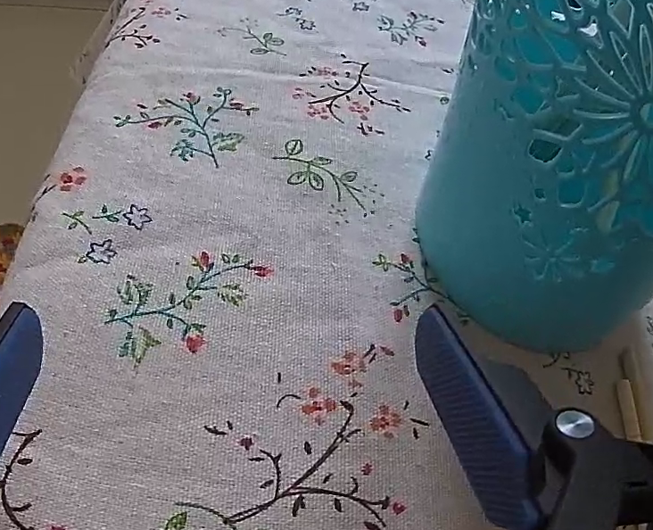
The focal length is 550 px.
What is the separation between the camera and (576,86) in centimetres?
11.2

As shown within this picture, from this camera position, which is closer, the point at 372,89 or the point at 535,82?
the point at 535,82

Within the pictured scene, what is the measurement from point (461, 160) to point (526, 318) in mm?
54

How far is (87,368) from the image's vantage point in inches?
5.38

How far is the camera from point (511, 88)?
129 millimetres

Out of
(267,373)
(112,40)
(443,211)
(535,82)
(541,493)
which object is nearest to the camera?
(541,493)

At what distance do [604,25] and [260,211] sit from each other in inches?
4.89

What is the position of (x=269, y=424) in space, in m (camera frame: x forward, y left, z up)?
(0.143, 0.014, -0.043)

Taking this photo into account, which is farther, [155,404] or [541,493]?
[155,404]

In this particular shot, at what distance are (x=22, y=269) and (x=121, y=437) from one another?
6.1 centimetres

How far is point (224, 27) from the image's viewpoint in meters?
0.25

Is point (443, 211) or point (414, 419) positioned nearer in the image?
point (414, 419)

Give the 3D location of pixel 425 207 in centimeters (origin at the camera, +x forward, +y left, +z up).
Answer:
(19.1, -3.5, 1.9)

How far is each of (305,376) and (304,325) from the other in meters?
0.02

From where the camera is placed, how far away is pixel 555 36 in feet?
0.36

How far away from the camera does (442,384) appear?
10.9cm

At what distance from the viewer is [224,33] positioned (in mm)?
243

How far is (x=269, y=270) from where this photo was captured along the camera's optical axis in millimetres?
172

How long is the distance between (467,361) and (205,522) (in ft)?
0.24

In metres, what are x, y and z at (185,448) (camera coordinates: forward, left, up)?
(0.132, 0.034, -0.048)

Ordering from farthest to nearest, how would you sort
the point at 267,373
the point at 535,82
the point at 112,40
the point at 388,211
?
the point at 112,40
the point at 388,211
the point at 267,373
the point at 535,82

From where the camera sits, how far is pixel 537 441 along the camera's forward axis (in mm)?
81

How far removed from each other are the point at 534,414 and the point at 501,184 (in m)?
0.08
